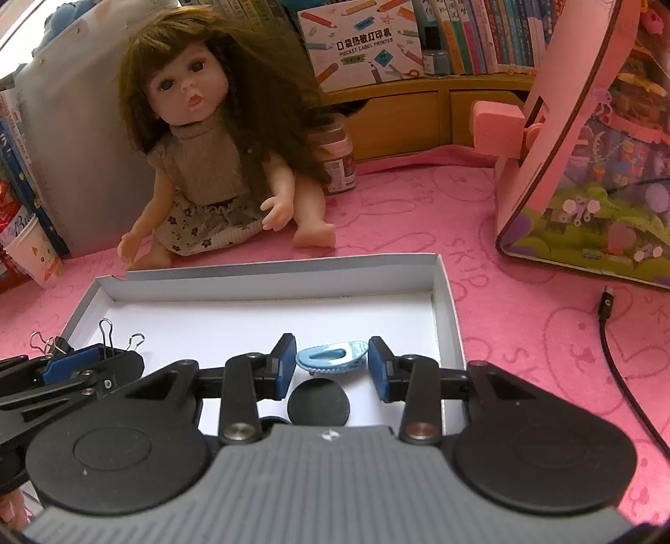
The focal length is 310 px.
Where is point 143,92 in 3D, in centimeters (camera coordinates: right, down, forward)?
(-14.9, -13.8, 18.7)

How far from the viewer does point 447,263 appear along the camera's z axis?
0.712 ft

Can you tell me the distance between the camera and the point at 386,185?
1.009 feet

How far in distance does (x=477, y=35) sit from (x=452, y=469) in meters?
0.390

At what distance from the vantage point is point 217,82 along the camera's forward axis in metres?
0.203

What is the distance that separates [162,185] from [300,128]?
0.149 meters

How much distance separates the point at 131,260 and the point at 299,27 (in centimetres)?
28.0

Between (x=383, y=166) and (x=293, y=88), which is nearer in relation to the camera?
(x=293, y=88)

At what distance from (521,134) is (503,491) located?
0.216m

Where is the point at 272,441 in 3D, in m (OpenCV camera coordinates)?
(-0.011, 0.034, 0.053)

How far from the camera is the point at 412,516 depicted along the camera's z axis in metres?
0.035

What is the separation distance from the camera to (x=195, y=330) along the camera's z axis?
21.4 centimetres

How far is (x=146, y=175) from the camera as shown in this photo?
318 millimetres

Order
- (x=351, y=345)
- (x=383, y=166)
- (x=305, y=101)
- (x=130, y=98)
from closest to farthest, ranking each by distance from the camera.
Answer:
(x=351, y=345) < (x=130, y=98) < (x=305, y=101) < (x=383, y=166)

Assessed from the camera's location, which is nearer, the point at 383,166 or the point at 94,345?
the point at 94,345

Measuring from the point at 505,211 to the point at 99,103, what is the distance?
43.8cm

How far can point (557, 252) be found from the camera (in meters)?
0.180

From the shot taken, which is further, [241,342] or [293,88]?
[293,88]

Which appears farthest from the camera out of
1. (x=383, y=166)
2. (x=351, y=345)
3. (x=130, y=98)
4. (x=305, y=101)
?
(x=383, y=166)

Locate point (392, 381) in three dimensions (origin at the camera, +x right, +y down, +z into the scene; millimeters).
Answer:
(20, 38, 97)

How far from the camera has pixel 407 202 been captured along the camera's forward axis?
0.279m

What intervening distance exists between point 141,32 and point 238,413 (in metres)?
0.271

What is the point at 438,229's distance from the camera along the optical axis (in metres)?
0.244
